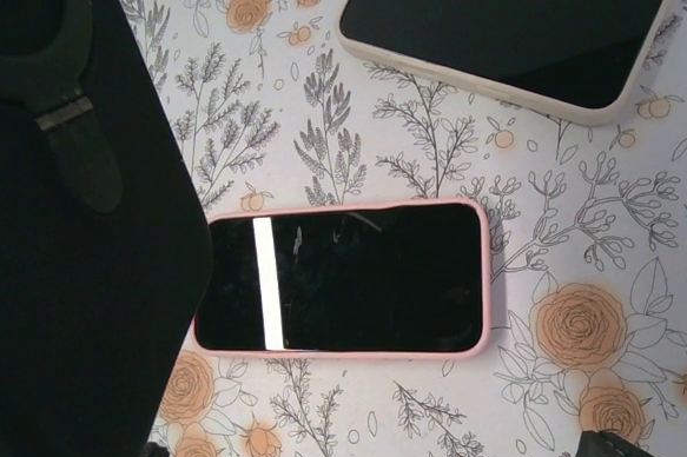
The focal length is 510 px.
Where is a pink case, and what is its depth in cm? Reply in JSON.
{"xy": [295, 353], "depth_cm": 24.7}
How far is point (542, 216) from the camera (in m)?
0.236
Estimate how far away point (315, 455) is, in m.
0.247
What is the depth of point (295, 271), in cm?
25.2
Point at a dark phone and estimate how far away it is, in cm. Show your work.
Pixel: (343, 279)
Endpoints: (341, 207), (341, 352)
Size in pixels = 352 - 207 = 145 px
True size ~ 7.1 cm
Distance = focal length * true size / size in pixels = 510 * 7.1 / 145 = 25.0 cm
